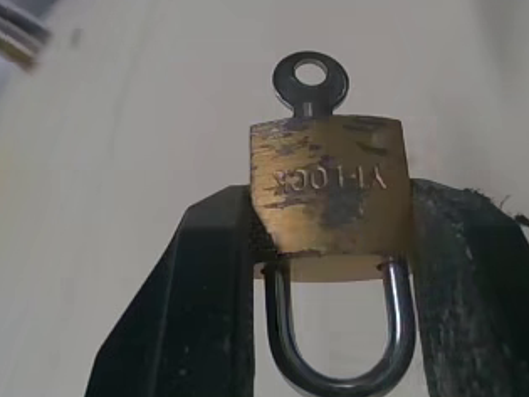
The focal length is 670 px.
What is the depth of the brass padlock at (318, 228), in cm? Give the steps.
Real size ~ 2.0 cm
Endpoints: (267, 231), (410, 225)
Apparent size = sqrt((410 - 267)**2 + (231 - 225)**2) = 143 px
Distance from the camera = focal length * real size / apparent size = 670 * 2.0 / 143 = 9.4 cm
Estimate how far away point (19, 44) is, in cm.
71.2
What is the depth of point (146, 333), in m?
0.067
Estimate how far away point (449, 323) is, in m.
0.076
